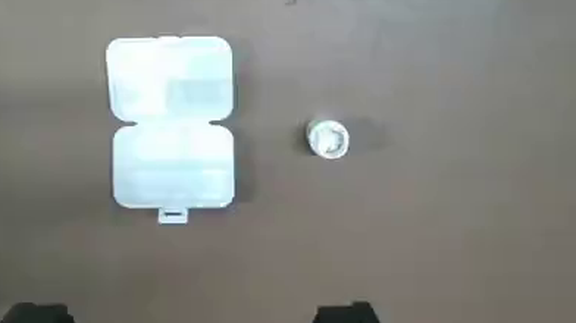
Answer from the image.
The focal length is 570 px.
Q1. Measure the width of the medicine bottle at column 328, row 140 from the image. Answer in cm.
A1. 3.6 cm

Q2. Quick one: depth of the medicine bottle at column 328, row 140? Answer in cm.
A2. 48.6 cm

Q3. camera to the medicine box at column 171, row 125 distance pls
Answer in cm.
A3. 51.5 cm

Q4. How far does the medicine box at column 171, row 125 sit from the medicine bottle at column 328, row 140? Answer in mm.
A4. 141 mm

